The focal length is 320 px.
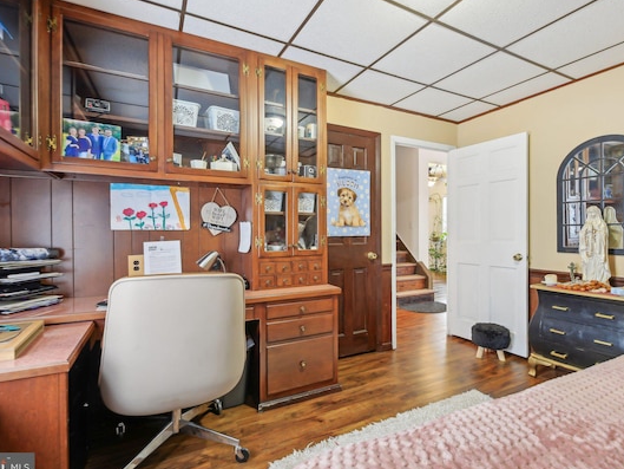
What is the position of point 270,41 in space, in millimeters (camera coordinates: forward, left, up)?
(2196, 281, 1338)

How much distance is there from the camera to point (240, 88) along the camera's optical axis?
7.50 ft

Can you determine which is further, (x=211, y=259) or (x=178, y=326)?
(x=211, y=259)

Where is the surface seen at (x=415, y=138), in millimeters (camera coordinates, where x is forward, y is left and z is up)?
(3476, -1174, 1075)

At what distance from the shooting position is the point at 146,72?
204 centimetres

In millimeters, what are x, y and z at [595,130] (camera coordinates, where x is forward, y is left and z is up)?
(2543, -2415, 884)

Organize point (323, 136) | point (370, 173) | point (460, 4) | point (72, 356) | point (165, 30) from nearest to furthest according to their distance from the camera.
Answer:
1. point (72, 356)
2. point (460, 4)
3. point (165, 30)
4. point (323, 136)
5. point (370, 173)

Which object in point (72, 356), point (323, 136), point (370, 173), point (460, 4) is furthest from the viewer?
point (370, 173)

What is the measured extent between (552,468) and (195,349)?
1.35 m

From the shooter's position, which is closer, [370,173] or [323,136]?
[323,136]

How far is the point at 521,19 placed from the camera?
1.85 meters

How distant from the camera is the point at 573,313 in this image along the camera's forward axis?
2.37m

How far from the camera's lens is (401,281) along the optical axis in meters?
5.60

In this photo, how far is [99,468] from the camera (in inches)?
68.2

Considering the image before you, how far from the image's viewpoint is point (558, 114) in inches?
109

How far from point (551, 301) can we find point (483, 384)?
0.88 metres

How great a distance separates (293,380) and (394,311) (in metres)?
1.52

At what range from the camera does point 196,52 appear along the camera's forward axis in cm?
220

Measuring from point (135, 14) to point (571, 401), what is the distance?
2.80 meters

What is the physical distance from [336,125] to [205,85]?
1270 mm

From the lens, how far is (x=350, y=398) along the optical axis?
2.33 meters

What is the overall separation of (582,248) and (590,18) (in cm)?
170
